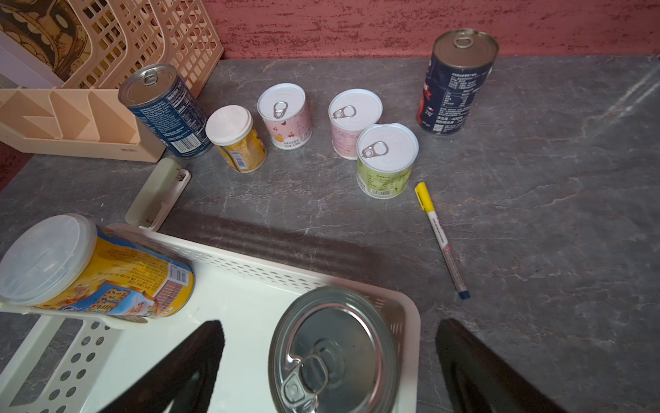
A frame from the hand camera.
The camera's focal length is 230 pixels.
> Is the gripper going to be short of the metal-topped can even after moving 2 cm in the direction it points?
yes
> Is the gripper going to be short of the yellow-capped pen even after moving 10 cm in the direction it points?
yes
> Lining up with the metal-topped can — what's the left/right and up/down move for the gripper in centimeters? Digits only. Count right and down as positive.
[0.6, 6.6]
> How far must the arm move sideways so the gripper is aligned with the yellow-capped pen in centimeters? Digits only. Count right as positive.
13.8
